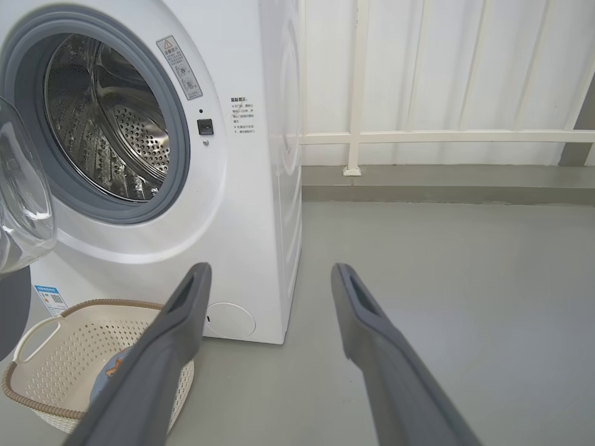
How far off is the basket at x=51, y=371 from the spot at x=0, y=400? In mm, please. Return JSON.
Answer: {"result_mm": 146}
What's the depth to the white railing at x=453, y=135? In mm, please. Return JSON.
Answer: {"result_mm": 1209}
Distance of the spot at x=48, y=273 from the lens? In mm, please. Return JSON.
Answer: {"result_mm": 595}
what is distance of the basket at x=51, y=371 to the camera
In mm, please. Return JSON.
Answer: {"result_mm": 512}
